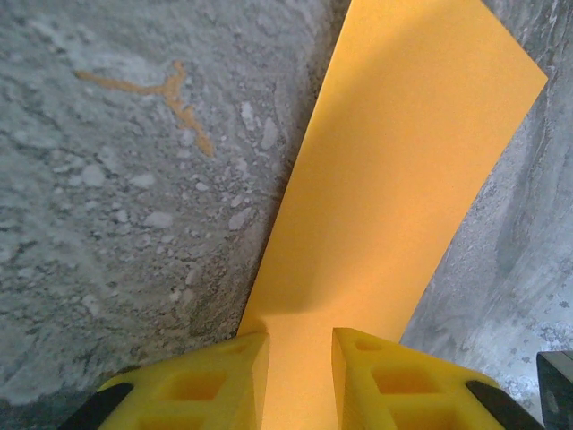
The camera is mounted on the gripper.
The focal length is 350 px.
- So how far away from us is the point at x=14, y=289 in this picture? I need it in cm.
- About 4.8 cm.
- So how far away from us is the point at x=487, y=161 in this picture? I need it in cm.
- About 13.0 cm.
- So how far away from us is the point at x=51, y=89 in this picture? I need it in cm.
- About 4.1 cm.
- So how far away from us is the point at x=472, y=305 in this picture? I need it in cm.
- About 22.2 cm.
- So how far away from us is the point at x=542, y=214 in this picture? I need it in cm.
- About 23.1 cm.
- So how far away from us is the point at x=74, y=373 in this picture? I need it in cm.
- About 6.0 cm.
